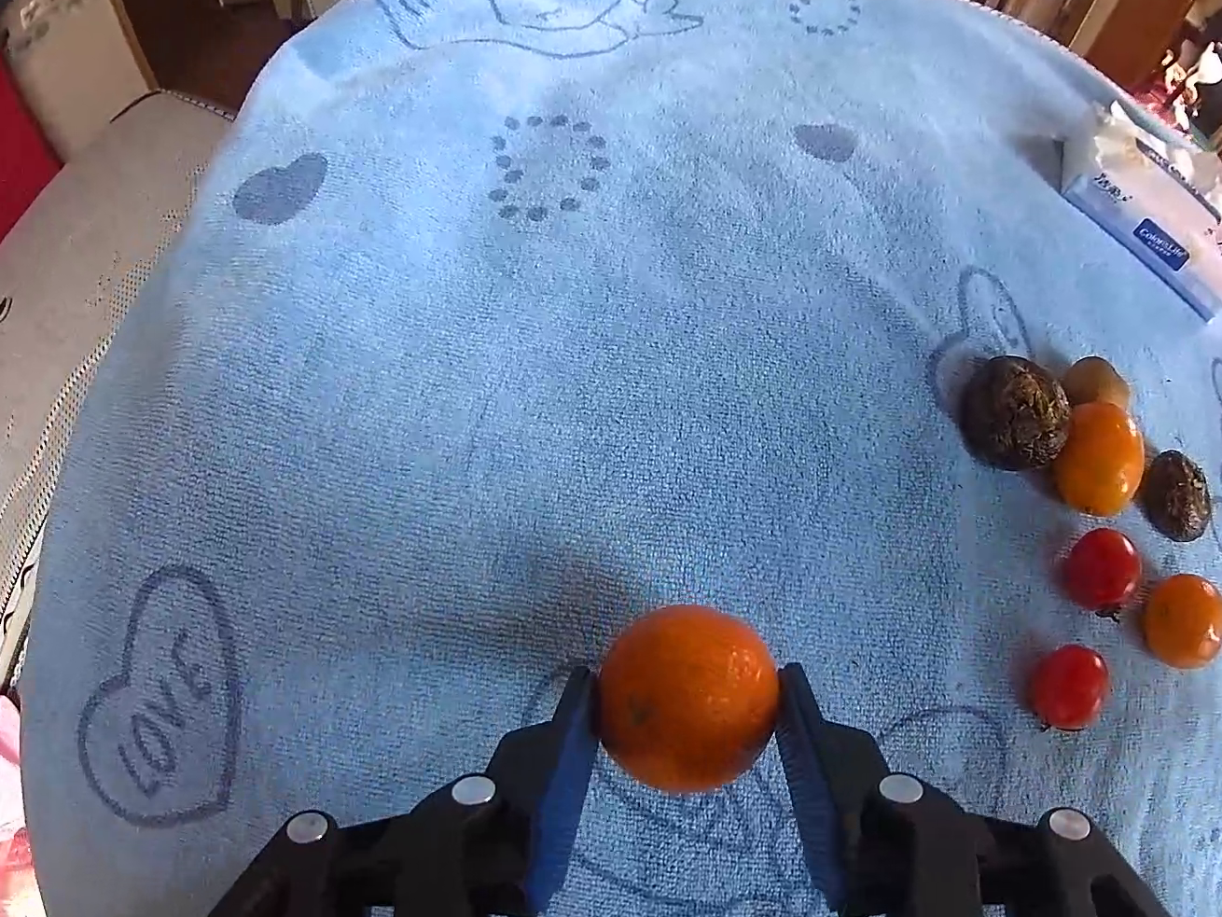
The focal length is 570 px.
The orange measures 3.6 centimeters across.
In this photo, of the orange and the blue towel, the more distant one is the blue towel.
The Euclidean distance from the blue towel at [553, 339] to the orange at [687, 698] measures 12.2 centimeters.
